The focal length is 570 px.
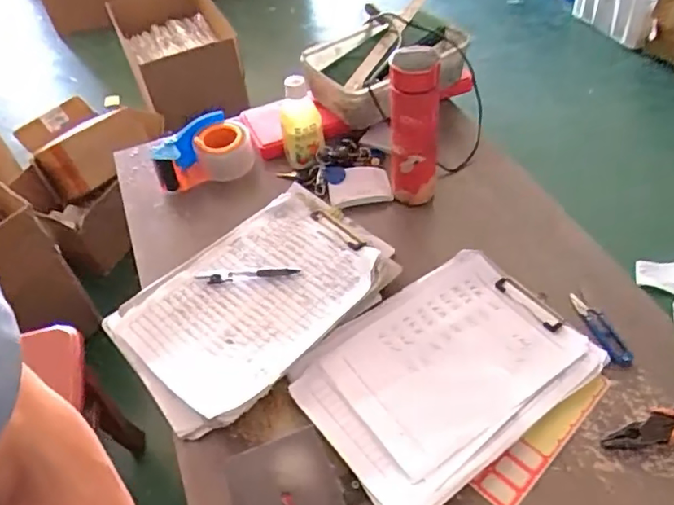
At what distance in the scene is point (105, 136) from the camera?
59.89 inches

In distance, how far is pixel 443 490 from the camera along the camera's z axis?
0.56m

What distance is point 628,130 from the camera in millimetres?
1780

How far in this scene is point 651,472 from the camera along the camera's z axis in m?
0.56

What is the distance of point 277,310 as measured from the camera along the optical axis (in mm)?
704

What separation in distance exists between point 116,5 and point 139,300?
2040 millimetres

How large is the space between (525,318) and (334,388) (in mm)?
243

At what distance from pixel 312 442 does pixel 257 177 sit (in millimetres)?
470

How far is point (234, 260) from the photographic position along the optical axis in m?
0.76

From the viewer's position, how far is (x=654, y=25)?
68.46 inches

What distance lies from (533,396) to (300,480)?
0.862 ft

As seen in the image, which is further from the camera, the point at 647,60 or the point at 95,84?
the point at 95,84

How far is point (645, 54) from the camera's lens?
1.82 meters

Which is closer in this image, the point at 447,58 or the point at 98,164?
the point at 447,58

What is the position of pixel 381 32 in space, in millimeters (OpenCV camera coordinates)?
(74, -364, 945)

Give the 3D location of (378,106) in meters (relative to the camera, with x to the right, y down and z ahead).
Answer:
(0.063, -0.223, 0.870)

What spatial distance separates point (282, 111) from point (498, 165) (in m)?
0.34

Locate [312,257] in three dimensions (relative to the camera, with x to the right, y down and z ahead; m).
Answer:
(-0.031, 0.007, 0.744)

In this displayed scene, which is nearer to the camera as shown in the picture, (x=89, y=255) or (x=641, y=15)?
(x=89, y=255)

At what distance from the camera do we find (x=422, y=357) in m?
0.67

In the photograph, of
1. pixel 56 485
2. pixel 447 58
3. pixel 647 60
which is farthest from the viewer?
pixel 647 60

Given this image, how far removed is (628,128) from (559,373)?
143.2cm

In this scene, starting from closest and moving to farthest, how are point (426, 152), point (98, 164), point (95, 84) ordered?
point (426, 152) → point (98, 164) → point (95, 84)
